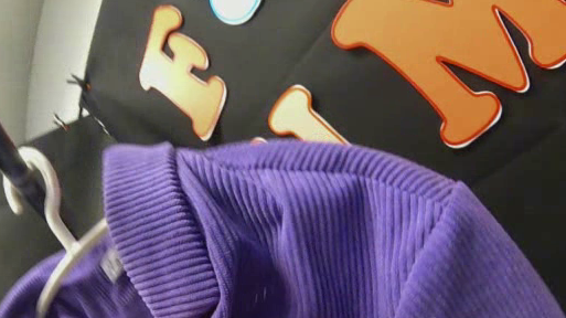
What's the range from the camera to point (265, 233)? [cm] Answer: About 12.8cm
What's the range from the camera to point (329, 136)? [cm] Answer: About 65.7cm
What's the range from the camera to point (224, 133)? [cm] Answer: About 78.7cm
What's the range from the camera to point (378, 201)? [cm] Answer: About 13.3cm
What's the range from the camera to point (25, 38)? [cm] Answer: About 127.2cm
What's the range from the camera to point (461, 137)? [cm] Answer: About 52.6cm
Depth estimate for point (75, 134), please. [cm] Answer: About 96.8cm
